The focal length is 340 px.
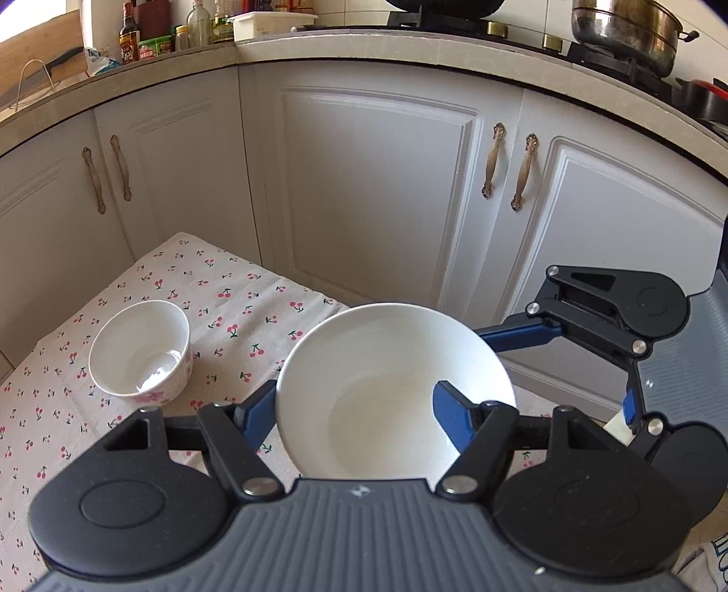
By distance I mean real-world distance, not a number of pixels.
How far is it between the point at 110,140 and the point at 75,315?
0.359 metres

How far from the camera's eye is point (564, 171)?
451 millimetres

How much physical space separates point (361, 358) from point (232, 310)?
218mm

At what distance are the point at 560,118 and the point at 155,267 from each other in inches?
25.08

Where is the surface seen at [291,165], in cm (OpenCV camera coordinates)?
(-16.5, -33.9, 75.6)

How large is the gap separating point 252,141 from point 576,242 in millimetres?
773

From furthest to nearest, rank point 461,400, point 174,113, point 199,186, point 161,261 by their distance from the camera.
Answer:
point 199,186 > point 174,113 > point 161,261 > point 461,400

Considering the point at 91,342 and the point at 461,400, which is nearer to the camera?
the point at 461,400

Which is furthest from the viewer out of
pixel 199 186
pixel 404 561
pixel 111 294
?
pixel 199 186

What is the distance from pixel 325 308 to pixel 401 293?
0.494 m

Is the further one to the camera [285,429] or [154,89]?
[154,89]

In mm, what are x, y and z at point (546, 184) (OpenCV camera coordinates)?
(312, -204, 483)

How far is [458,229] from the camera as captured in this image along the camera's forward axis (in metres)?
0.645

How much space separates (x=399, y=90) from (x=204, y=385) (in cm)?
55.9

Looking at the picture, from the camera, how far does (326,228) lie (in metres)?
0.829

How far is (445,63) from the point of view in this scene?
0.410 meters

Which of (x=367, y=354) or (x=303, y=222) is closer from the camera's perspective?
(x=367, y=354)

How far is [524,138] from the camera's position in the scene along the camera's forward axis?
17.91 inches

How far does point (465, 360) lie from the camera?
0.175 meters

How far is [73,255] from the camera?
0.479 m

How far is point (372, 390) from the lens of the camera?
0.181 meters

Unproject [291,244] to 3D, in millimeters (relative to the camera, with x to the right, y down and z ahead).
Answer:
(-195, -174, 935)

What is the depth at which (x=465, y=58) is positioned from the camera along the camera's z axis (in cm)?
38.8
